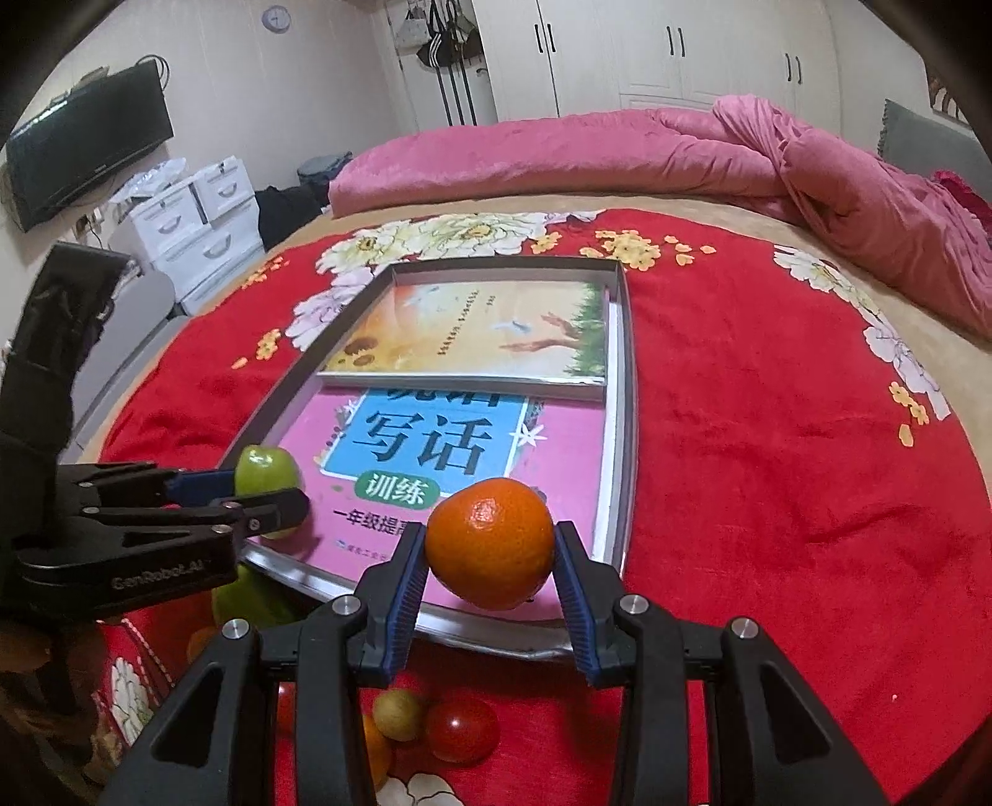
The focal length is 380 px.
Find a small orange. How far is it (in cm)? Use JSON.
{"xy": [490, 538], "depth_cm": 10.0}
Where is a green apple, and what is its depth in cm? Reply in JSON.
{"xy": [263, 469], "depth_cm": 16.3}
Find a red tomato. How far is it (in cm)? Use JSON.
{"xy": [459, 728], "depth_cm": 10.7}
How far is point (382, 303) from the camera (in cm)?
33.0
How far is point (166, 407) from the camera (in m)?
0.292
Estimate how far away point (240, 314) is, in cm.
39.6
